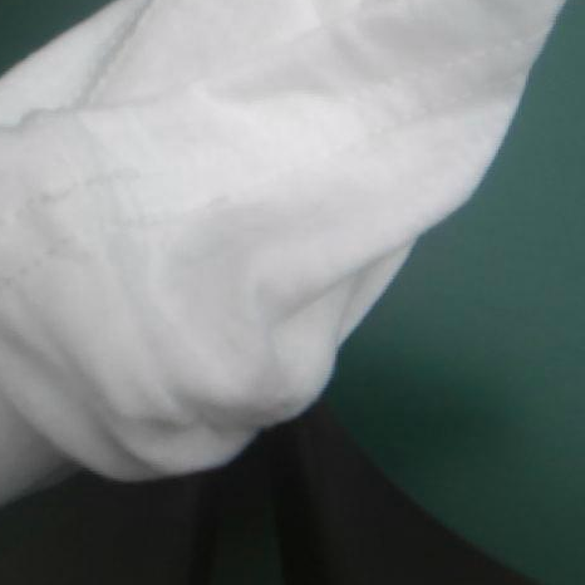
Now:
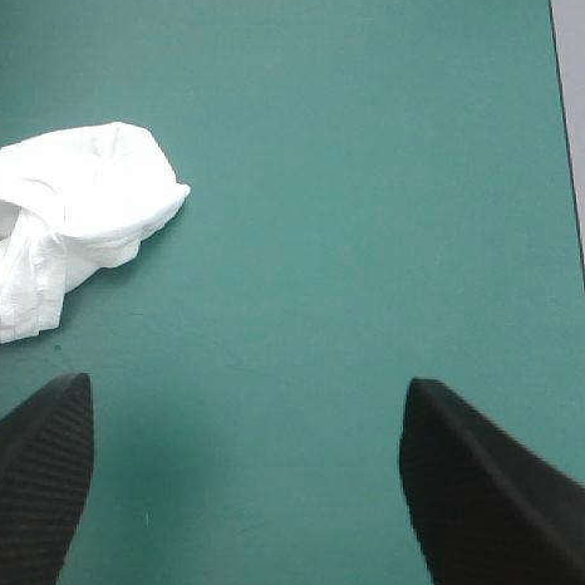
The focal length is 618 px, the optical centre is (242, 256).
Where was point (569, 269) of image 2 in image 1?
out of view
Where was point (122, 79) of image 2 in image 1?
out of view
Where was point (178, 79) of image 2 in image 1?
out of view
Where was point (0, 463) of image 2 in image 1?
on the gripper
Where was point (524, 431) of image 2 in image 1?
out of view
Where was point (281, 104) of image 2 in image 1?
out of view
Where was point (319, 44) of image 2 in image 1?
out of view
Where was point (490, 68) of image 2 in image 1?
out of view
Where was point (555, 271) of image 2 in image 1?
out of view
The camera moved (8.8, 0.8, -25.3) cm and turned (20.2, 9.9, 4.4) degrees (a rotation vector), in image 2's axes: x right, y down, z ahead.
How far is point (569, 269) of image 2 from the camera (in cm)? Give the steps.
Match in image 1: out of view, so can't triangulate
Depth ≈ 41.0 cm
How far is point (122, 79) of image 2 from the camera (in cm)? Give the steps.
Match in image 1: out of view, so can't triangulate
Depth ≈ 40.0 cm
